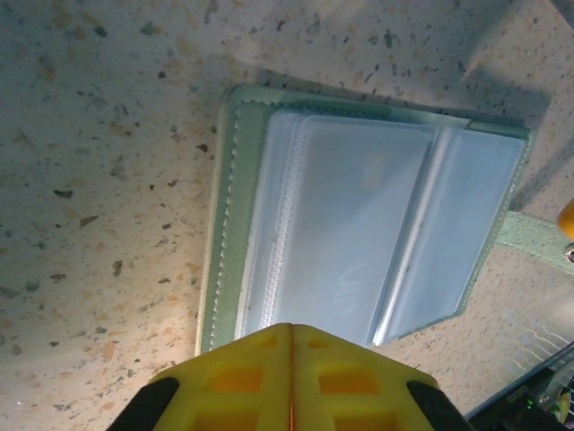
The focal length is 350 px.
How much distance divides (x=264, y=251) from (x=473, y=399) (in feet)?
1.037

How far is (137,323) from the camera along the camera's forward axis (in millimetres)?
93

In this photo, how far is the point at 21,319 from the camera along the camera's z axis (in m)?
0.077

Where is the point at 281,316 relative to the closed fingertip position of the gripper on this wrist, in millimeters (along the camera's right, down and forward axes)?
(-3, -3, 16)

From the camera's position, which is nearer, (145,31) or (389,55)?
(145,31)

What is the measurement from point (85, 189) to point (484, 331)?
0.900 feet

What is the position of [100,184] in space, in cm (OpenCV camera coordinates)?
(-4.0, -0.7, 7.5)

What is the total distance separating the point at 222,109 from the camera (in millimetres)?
82

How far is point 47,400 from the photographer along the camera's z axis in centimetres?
8.8

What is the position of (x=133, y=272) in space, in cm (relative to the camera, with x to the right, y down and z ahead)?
(-3.8, 1.4, 8.7)

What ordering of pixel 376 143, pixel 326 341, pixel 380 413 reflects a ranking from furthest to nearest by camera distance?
pixel 376 143
pixel 326 341
pixel 380 413

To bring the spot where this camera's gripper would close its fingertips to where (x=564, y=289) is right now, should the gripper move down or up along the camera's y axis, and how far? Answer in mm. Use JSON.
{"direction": "down", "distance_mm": 38}

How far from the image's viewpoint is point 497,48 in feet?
0.431

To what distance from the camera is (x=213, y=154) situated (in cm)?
8.6

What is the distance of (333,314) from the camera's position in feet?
0.405

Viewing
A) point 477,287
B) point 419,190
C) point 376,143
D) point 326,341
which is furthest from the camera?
point 477,287

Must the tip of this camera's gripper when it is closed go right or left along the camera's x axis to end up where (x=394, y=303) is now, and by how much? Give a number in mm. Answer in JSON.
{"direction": "right", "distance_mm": 44}

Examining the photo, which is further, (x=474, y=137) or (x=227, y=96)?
(x=474, y=137)

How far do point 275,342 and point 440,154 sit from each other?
8.9 centimetres

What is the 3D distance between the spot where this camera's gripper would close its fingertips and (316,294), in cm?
2.4

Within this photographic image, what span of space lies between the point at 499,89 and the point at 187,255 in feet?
0.457

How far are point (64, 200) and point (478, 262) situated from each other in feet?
0.616

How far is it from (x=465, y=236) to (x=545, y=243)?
0.057m

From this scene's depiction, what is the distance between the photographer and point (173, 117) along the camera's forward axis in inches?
3.06

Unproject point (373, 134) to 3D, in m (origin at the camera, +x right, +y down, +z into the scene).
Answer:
(0.025, -0.023, 0.099)

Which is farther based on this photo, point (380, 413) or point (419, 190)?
point (419, 190)

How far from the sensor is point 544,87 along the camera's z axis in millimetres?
162
